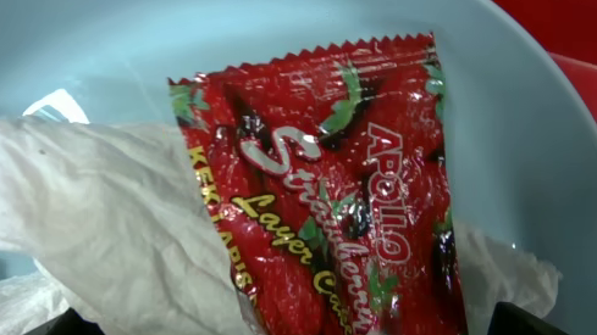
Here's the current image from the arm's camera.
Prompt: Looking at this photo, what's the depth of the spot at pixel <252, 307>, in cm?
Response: 9.2 centimetres

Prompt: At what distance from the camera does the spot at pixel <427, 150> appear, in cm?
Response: 10.3 centimetres

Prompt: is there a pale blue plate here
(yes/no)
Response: yes

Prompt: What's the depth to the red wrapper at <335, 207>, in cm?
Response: 9.7 centimetres

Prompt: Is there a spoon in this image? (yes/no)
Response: no

